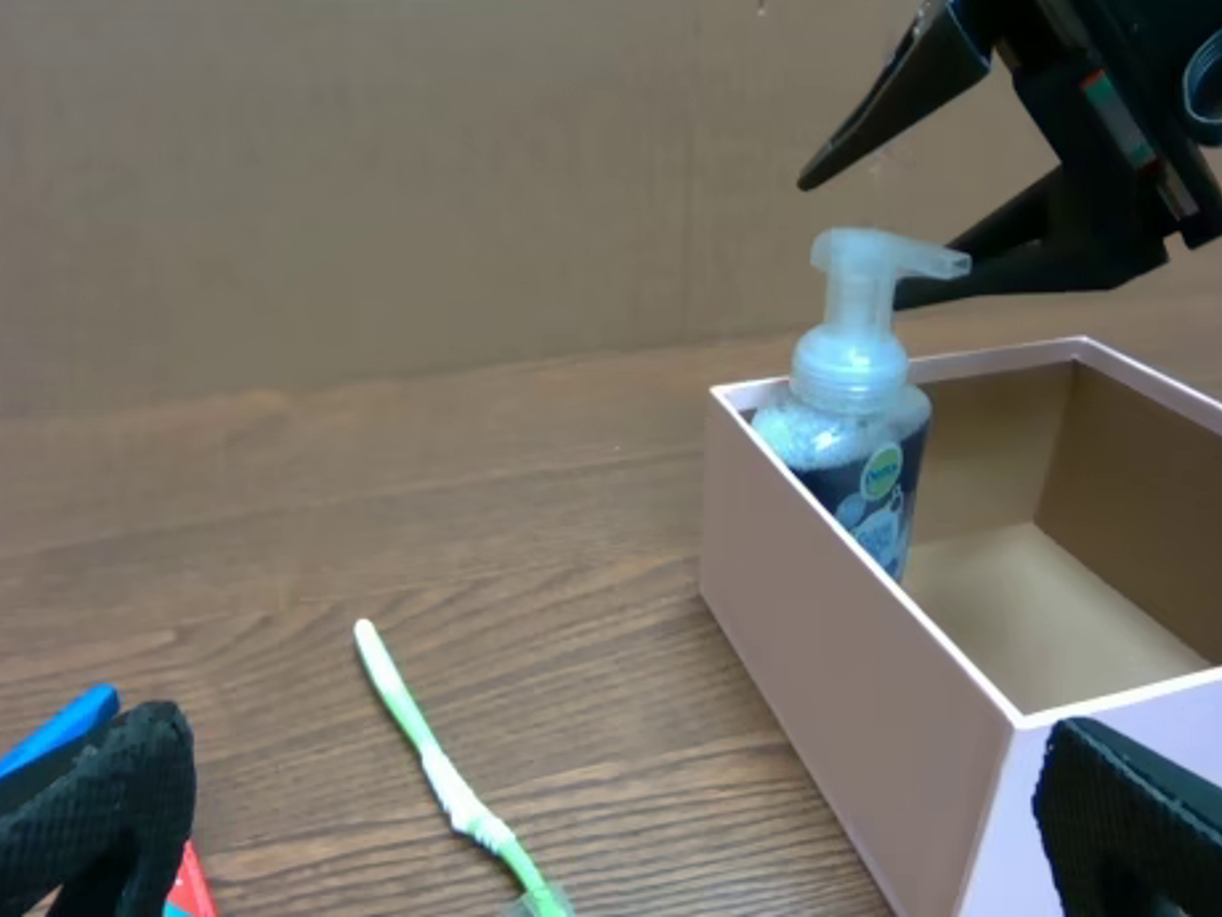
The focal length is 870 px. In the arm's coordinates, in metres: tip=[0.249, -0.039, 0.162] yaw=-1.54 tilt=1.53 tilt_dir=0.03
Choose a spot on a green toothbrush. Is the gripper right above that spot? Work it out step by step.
Green toothbrush: at (474, 819)
Going straight down, the gripper lands: below the image
Gap right in the image ≈ -0.046 m
Gap up in the image ≈ 0.118 m
Image right, in the arm's axes = (cos(yaw), sin(yaw)) = (cos(-1.54), sin(-1.54)) = (0.031, -1.000)
Image up, in the arm's axes = (-sin(yaw), cos(yaw)) = (1.000, 0.031)
Move = gap right * image right + gap up * image up = -0.046 * (0.031, -1.000) + 0.118 * (1.000, 0.031) = (0.117, 0.050) m
Target = tip + move = (0.249, -0.039) + (0.117, 0.050) = (0.366, 0.011) m
Length of the move = sqrt(0.117^2 + 0.050^2) = 0.127 m
Lined up (within 0.02 m)? 0.127 >= 0.02, so no
